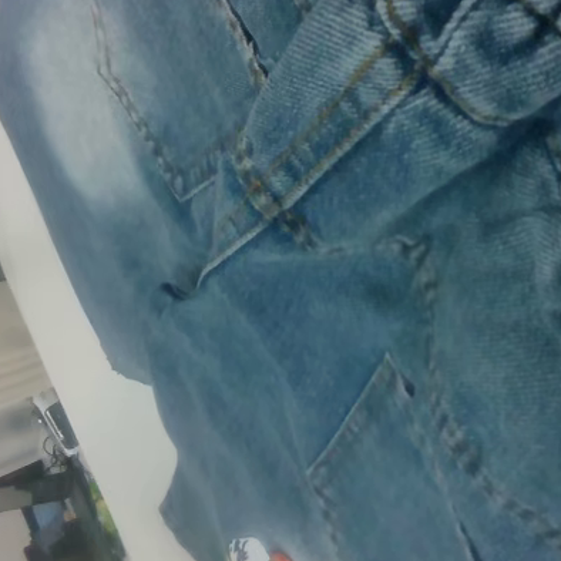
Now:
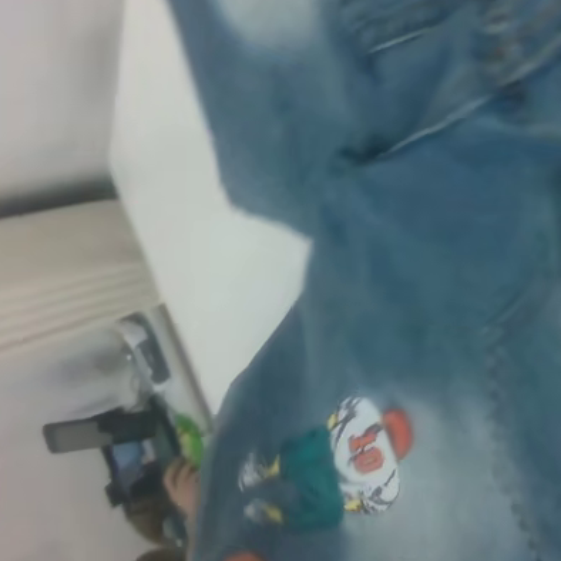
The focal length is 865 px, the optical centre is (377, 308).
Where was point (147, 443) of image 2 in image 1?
[67, 501]
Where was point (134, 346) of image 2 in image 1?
[44, 410]
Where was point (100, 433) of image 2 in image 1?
[19, 493]
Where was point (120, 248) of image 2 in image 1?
[11, 334]
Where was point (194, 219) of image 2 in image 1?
[72, 329]
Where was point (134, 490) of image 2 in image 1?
[55, 550]
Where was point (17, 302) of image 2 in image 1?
out of view
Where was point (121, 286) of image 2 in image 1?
[14, 373]
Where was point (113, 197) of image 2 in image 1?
[3, 279]
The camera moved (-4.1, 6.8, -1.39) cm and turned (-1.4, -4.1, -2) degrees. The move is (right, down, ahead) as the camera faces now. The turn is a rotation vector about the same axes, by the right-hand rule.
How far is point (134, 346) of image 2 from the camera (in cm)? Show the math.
In image 1: (44, 410)
Lens distortion: small
Without the rotation = (44, 410) rotated by (1.4, 4.1, 2) degrees = (111, 376)
Parallax in y = 376 - 346 = 30 px
Pixels from centre = 376 - 308 = 68 px
Depth = (focal length * move down - pixels from centre * move ahead) / parallax = (865 * 6.8 - 68 * (-1.39)) / 30 = (5882 - (-94.52)) / 30 = 5976.52 / 30 = 199.2 cm
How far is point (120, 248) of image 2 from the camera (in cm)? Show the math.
In image 1: (11, 334)
Lens distortion: small
Without the rotation = (11, 334) rotated by (1.4, 4.1, 2) degrees = (82, 301)
Parallax in y = 301 - 248 = 53 px
Pixels from centre = 301 - 308 = -7 px
Depth = (focal length * move down - pixels from centre * move ahead) / parallax = (865 * 6.8 - (-7) * (-1.39)) / 53 = (5882 - 9.73) / 53 = 5872.27 / 53 = 110.8 cm
